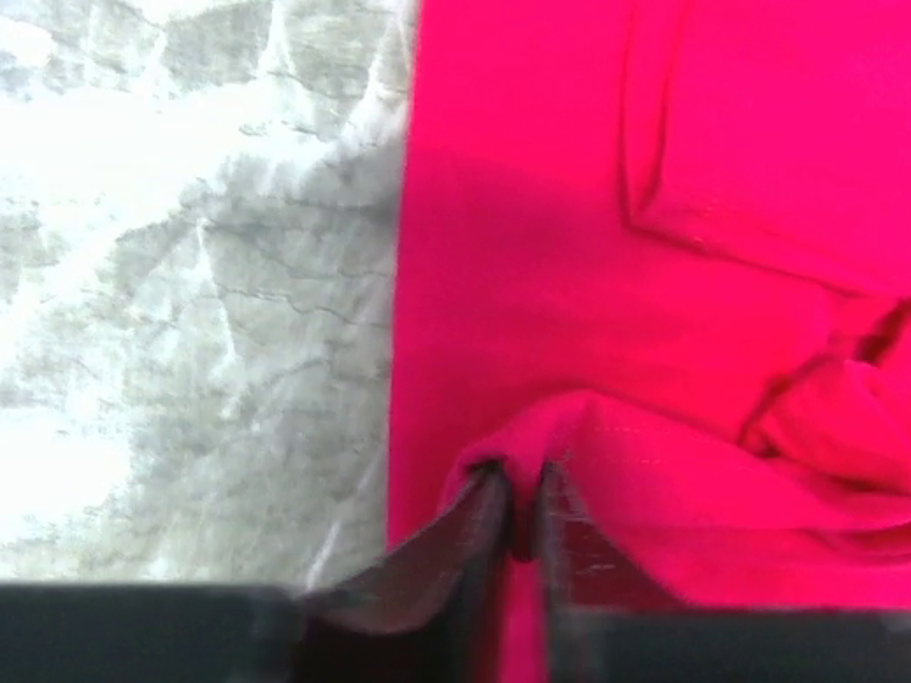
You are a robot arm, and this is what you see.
(1) left or right for the red cloth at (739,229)
Solution: Right, as far as I can tell.
(2) After going 1 inch forward, am I still short of the red cloth?
Solution: Yes.
